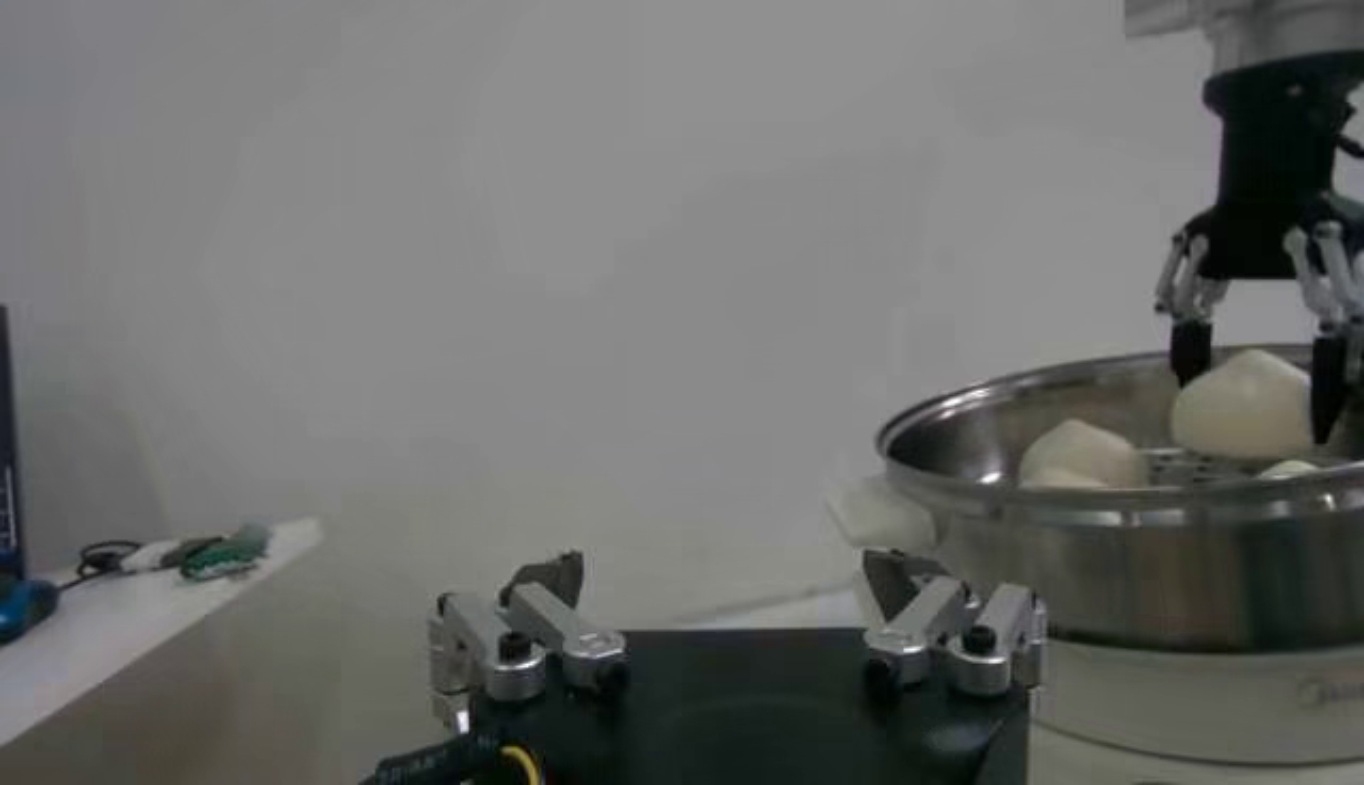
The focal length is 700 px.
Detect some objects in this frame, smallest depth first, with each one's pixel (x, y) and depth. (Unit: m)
- silver metal steamer pot: [1211, 557], 0.276 m
- white electric cooker base: [1303, 707], 0.281 m
- black monitor: [11, 545], 0.594 m

